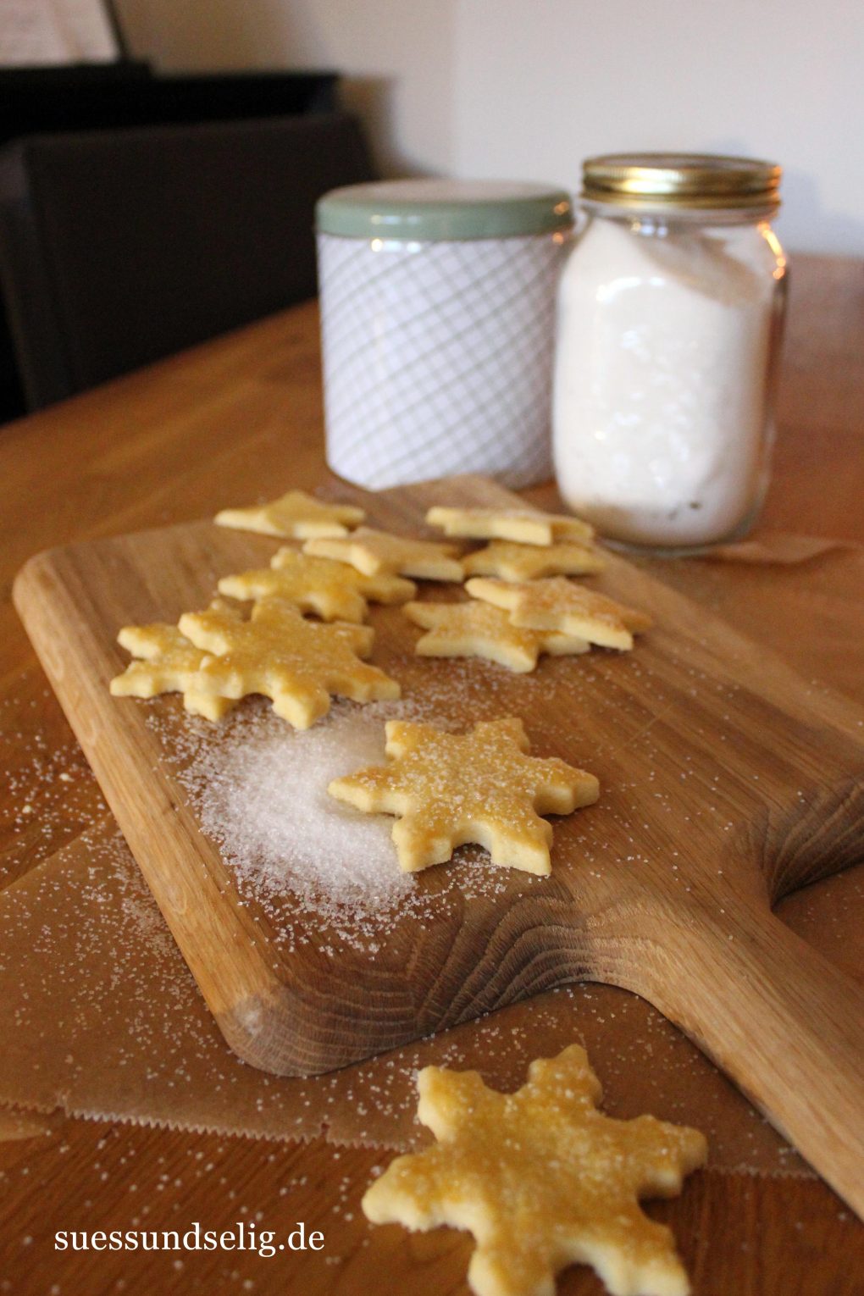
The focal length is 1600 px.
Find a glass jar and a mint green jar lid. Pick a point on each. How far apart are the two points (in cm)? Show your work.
Glass jar: pixel (670, 349), depth: about 61.3 cm
Mint green jar lid: pixel (445, 209), depth: about 66.7 cm
Gap in the image plane: about 11.0 cm
Depth gap = 66.7 - 61.3 = 5.4 cm
Distance = sqrt(gap in the image plane^2 + depth gap^2) = sqrt(11.0^2 + 5.4^2) = 12.3 cm
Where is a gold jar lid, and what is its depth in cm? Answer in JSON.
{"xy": [680, 181], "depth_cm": 58.4}
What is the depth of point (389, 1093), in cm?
43.6
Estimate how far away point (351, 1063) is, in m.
0.445
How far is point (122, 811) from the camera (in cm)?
50.6
